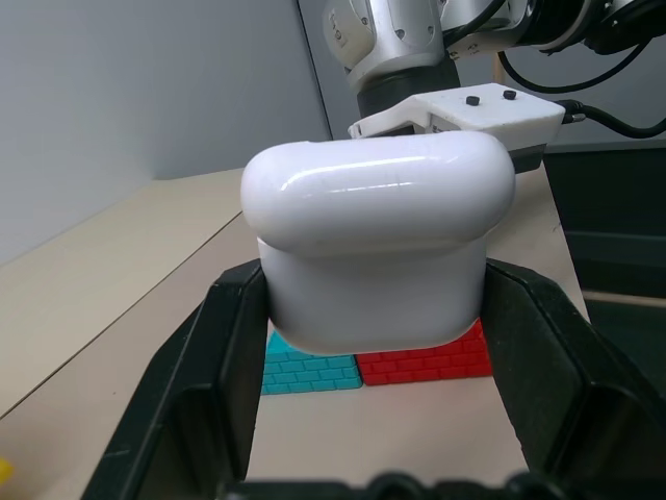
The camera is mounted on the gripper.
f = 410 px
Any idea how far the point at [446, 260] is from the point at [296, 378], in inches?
About 6.7 in, straight-line.

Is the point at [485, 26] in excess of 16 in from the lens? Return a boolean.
False

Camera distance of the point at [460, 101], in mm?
Maybe 191 mm.

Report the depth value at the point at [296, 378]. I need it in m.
The camera is 0.234 m from the point at [296, 378].

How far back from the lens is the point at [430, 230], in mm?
I'd estimate 74 mm.

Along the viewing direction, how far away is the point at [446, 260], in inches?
Approximately 3.3 in.

